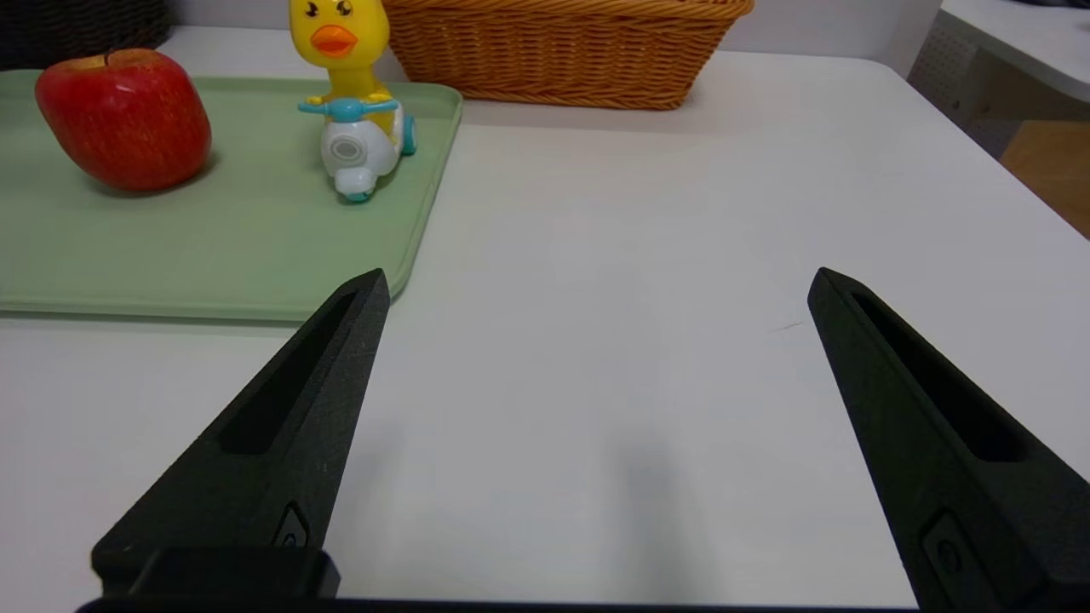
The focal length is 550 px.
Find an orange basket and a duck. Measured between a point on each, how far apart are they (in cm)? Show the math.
Orange basket: at (615, 54), depth ≈ 40.6 cm
Duck: at (338, 26), depth ≈ 28.1 cm
Difference across the image ≈ 16.3 cm
Depth difference = 40.6 − 28.1 = 12.5 cm
Distance = √(difference across the image² + depth difference²) = √(16.3² + 12.5²) = 20.5 cm
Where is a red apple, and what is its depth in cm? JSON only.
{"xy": [119, 100], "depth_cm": 29.5}
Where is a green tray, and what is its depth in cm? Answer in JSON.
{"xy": [232, 248], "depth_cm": 29.7}
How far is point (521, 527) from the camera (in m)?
0.191
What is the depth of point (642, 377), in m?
0.243
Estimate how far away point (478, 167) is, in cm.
37.4
